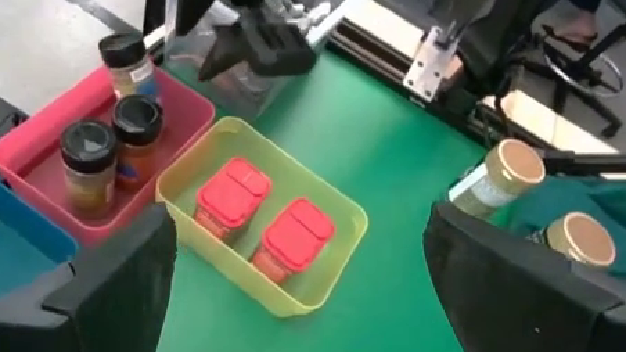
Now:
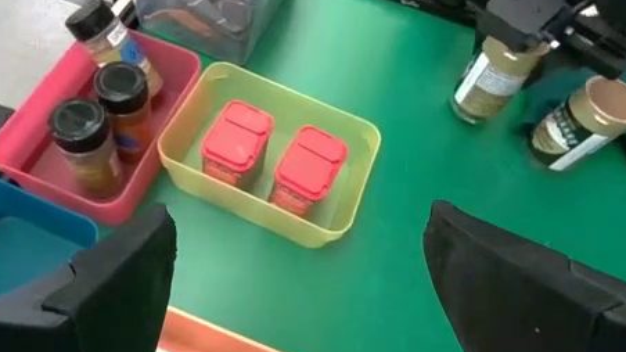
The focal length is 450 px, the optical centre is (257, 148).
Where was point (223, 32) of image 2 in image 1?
[242, 89]
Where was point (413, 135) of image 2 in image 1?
[397, 227]
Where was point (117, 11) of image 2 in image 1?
[147, 45]
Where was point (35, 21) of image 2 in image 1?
[56, 27]
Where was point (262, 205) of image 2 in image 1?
[242, 264]
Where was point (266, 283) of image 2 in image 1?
[227, 342]
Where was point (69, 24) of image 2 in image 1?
[103, 48]
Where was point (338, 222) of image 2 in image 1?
[311, 297]
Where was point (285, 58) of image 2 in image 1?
[294, 127]
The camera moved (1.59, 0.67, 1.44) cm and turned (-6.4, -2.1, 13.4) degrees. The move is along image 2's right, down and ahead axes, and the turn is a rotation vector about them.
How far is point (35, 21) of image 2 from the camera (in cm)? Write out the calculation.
Same point in image 1: (56, 27)
Lens distortion: small
With the camera's turn undone = (56, 27) rotated by (6.4, 2.1, -13.4) degrees = (41, 24)
Shift in x = 41 - 35 = 6 px, too small to triangulate
Depth by eye ≈ 162.0 cm
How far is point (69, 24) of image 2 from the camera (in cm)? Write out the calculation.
Same point in image 1: (103, 48)
Lens distortion: small
With the camera's turn undone = (103, 48) rotated by (6.4, 2.1, -13.4) degrees = (92, 33)
Shift in x = 92 - 69 = 23 px
Pixels from centre = 92 - 257 = -165 px
Depth = (focal length × move right - pixels from centre × move ahead) / shift = (450 × 1.59 - (-165) × 1.44) / 23 = (715.5 - (-237.6)) / 23 = 953.1 / 23 = 41.4 cm
